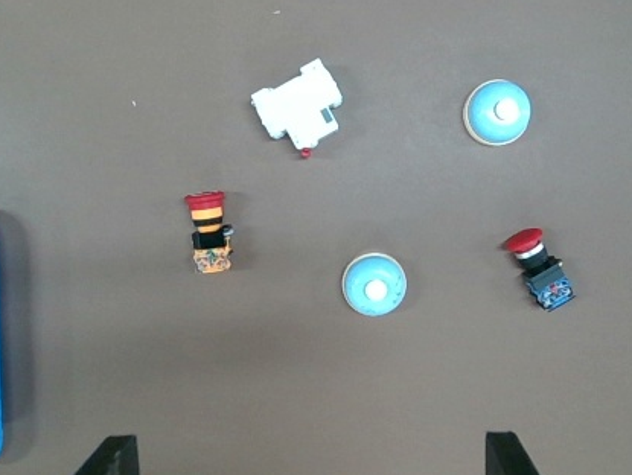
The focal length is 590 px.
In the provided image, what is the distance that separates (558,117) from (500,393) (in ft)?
0.947

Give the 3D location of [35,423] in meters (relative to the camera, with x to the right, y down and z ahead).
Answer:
(-0.289, 0.193, 0.625)

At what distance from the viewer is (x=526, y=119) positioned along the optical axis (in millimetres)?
550

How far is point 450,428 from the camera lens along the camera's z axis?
0.610 metres

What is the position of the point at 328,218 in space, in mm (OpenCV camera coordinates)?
(13, -19, 594)

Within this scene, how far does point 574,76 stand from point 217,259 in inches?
15.62

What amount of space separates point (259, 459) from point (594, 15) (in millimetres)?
565

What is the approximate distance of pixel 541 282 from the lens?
0.563 metres

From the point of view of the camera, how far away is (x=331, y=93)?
1.797 feet

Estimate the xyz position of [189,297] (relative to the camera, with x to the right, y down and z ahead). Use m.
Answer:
(-0.127, 0.061, 0.607)

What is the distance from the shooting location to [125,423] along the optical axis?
62.2 cm

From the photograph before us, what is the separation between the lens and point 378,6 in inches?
22.48

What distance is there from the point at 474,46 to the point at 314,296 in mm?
296

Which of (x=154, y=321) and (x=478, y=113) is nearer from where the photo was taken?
(x=478, y=113)

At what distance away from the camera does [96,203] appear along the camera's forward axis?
1.970 feet

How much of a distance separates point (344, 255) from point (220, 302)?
5.34 inches

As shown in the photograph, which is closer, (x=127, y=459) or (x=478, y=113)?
(x=127, y=459)

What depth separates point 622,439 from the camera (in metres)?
0.603

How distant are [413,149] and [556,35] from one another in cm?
18.1

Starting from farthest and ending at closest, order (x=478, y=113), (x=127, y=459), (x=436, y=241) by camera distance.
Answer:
(x=436, y=241), (x=478, y=113), (x=127, y=459)

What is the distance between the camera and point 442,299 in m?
0.598

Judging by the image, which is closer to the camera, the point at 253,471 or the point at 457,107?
the point at 457,107

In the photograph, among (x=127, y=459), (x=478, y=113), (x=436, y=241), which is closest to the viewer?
(x=127, y=459)
